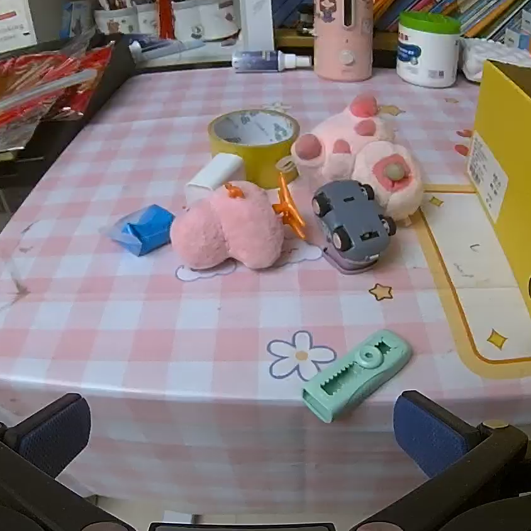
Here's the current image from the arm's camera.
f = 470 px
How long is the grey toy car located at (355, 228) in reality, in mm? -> approx. 65 mm
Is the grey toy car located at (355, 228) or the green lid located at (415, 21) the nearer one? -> the grey toy car
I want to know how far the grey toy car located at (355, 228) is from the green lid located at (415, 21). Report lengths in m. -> approx. 0.446 m
